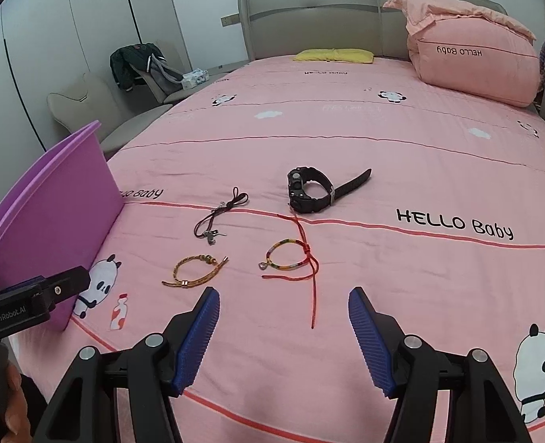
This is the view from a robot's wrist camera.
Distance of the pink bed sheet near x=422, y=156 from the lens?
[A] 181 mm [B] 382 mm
[B] 382 mm
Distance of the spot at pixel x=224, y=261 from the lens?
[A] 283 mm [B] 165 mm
[A] 283 mm
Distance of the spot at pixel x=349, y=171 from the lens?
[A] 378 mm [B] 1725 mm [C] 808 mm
[A] 378 mm
